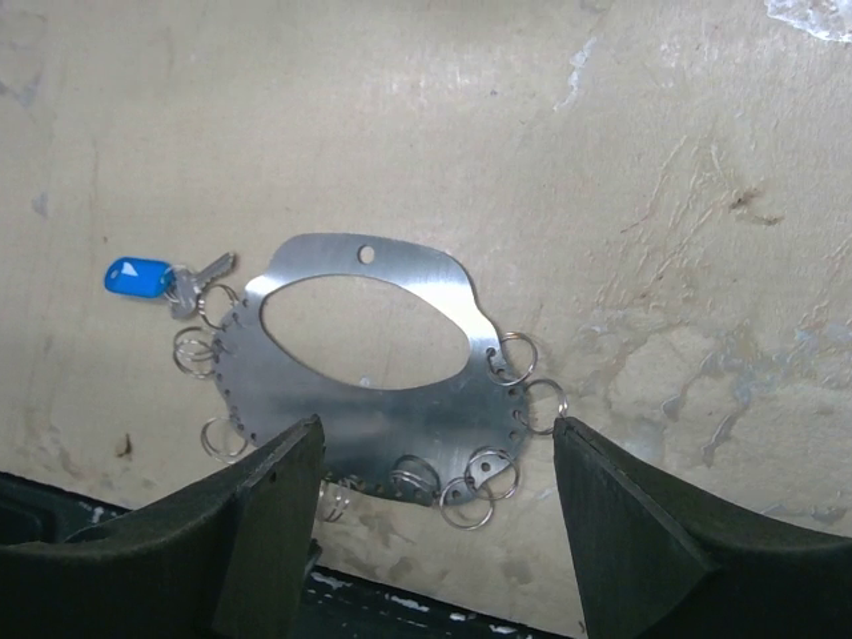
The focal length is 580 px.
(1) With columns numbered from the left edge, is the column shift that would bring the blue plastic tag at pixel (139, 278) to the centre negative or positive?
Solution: positive
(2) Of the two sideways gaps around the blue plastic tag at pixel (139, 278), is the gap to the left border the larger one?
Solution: no
